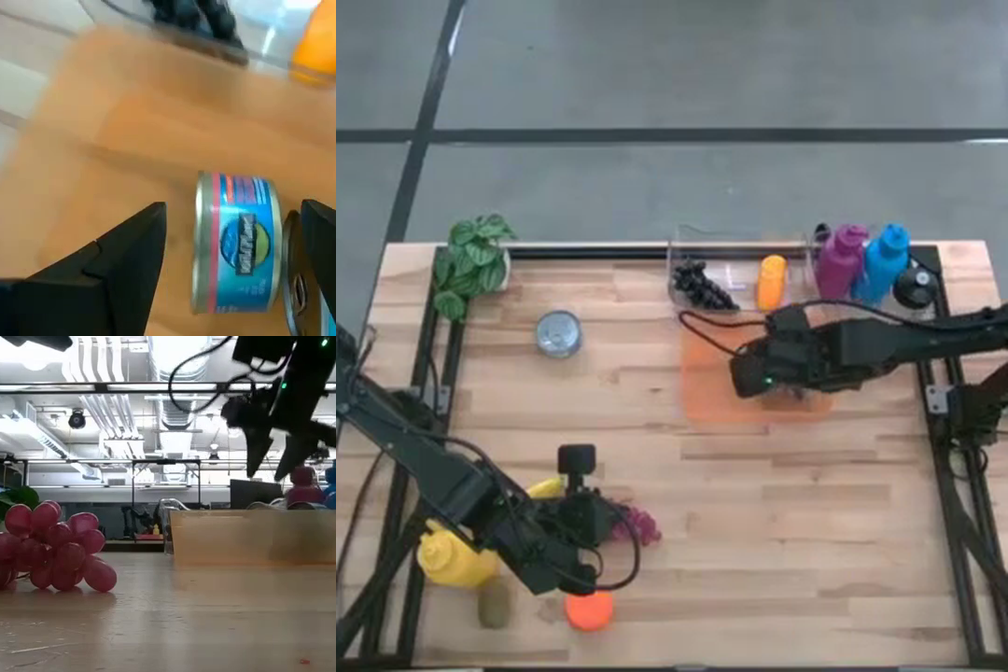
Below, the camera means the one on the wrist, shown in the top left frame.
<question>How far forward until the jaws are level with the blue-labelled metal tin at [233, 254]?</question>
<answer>About 0.028 m.</answer>
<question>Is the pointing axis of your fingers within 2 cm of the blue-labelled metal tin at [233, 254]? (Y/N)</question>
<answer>N.</answer>
